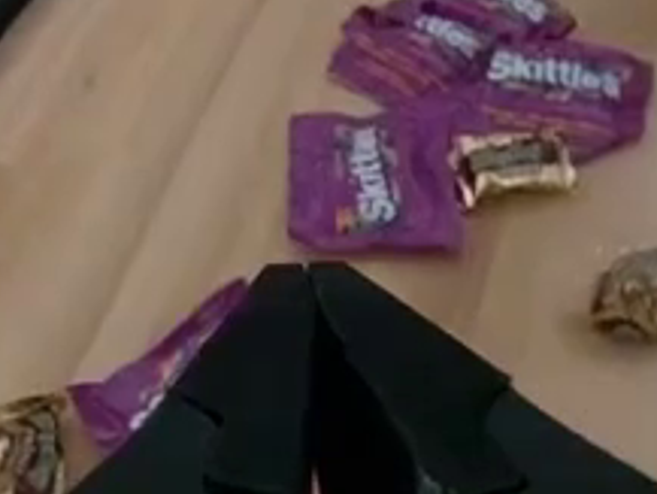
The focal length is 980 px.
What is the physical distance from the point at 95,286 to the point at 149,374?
5.4cm

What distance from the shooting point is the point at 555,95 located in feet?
1.479

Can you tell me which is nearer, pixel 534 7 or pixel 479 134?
pixel 479 134

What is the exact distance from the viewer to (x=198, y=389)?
0.247 ft

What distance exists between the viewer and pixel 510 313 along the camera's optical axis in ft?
1.282

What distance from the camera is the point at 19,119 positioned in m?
0.467

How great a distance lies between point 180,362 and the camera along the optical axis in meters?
0.374

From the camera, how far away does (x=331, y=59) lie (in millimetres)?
481

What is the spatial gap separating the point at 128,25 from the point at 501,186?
0.710 ft

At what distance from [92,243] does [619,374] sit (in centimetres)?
21.5

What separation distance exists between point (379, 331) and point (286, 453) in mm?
24

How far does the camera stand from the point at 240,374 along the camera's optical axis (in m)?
0.079

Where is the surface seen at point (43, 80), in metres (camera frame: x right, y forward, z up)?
(-0.146, 0.484, 0.085)

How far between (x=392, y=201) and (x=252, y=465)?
1.172 ft

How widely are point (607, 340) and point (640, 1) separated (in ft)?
0.672

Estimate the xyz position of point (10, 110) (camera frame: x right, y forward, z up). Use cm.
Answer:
(-15.9, 47.1, 6.7)

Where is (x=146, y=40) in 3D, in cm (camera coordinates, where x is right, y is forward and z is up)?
(-9.6, 49.9, 10.8)

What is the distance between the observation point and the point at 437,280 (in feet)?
1.314

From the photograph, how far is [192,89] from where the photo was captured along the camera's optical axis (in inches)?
18.68
